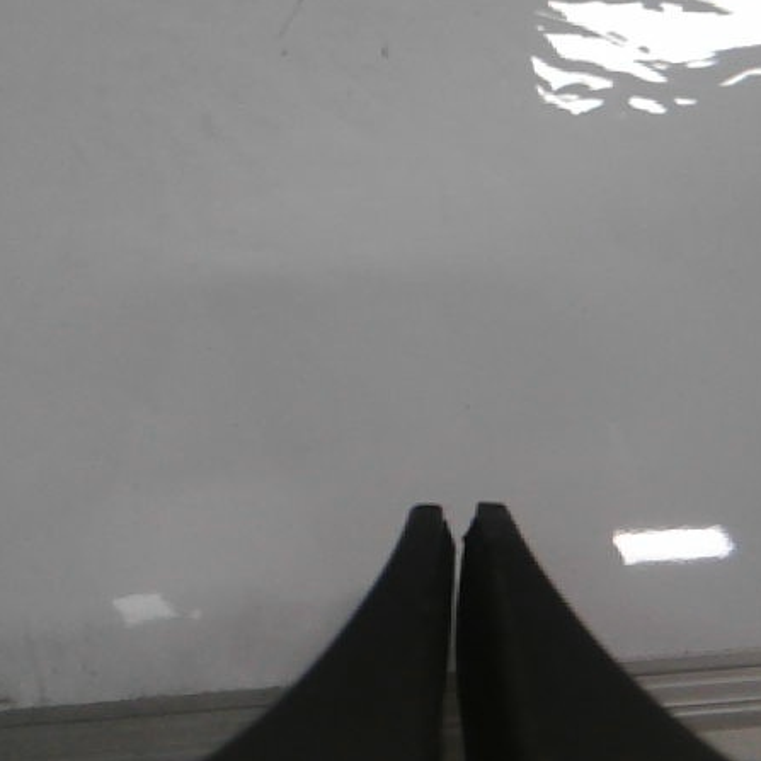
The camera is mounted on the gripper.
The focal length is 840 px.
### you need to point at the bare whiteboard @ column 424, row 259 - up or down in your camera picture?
up

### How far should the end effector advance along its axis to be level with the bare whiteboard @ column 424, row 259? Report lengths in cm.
5.9

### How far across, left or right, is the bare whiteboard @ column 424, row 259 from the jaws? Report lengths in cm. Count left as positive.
0.5

